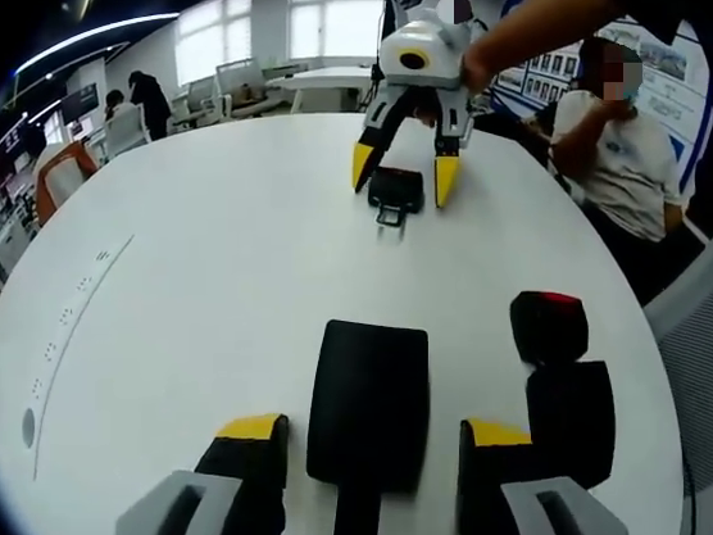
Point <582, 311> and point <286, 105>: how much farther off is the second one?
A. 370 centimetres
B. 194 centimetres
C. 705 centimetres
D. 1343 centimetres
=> B. 194 centimetres
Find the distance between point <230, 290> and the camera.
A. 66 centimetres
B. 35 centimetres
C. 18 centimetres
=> C. 18 centimetres
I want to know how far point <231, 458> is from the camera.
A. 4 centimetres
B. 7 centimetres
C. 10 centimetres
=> B. 7 centimetres
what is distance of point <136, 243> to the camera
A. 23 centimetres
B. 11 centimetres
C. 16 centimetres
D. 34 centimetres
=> A. 23 centimetres
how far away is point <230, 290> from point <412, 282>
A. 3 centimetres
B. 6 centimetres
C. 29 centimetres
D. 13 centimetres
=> D. 13 centimetres
